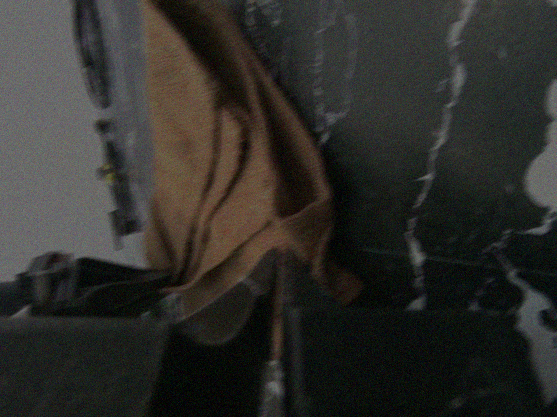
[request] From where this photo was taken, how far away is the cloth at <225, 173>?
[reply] The depth is 6.9 inches.
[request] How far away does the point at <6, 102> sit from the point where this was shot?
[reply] The point at <6, 102> sits about 23.3 inches away.
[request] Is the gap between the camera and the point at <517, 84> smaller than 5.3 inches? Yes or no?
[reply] yes
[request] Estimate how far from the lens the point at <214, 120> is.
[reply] Its depth is about 6.3 inches.
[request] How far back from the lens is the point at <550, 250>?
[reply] The camera is 2.7 inches from the point at <550, 250>.
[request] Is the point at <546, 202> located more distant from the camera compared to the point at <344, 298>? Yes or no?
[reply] no
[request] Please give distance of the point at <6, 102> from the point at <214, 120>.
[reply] I get 23.2 inches.
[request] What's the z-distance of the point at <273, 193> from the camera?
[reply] That's 5.3 inches.
